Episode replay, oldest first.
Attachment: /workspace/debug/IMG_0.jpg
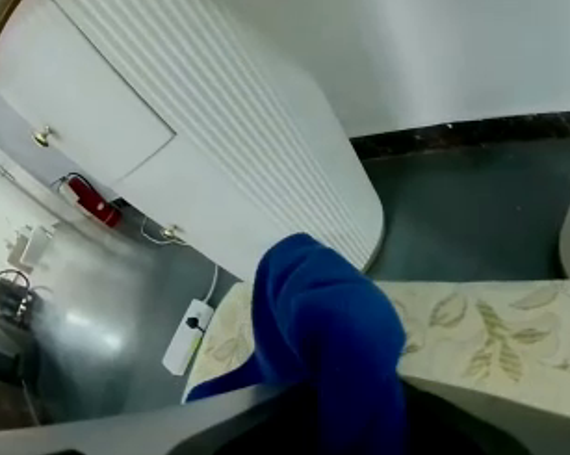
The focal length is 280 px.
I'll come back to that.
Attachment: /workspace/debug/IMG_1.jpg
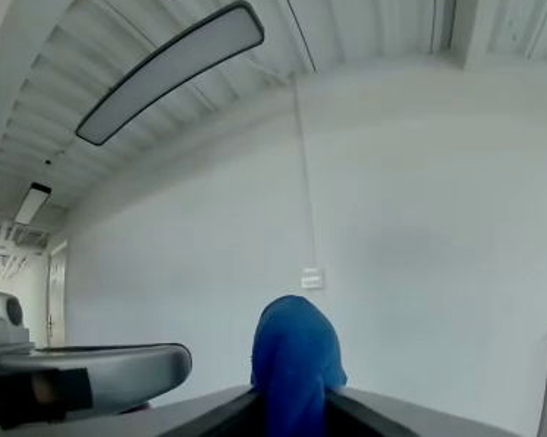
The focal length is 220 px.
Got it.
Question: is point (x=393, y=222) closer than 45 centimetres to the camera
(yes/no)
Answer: no

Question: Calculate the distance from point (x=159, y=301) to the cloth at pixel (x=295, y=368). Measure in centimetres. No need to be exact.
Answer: 139 centimetres

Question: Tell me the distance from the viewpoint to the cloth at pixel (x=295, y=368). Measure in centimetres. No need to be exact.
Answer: 8 centimetres

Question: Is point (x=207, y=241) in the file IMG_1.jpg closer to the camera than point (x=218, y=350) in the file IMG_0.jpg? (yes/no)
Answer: no

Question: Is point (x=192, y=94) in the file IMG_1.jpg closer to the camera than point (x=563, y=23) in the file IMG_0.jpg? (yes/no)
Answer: no

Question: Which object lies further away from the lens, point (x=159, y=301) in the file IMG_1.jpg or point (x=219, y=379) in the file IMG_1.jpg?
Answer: point (x=159, y=301) in the file IMG_1.jpg

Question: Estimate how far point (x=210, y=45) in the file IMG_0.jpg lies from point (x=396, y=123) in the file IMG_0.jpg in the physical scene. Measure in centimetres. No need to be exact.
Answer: 56 centimetres

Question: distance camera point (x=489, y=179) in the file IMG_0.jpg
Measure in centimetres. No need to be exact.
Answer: 56 centimetres

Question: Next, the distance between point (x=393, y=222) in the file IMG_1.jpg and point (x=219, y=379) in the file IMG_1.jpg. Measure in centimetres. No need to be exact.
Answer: 107 centimetres

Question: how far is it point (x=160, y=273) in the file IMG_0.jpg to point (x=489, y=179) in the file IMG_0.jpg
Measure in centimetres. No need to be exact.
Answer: 121 centimetres

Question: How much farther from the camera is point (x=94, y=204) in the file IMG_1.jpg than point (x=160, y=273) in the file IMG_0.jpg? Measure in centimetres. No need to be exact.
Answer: 84 centimetres

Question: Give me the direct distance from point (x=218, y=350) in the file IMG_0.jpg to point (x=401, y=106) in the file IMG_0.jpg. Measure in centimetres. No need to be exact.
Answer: 69 centimetres

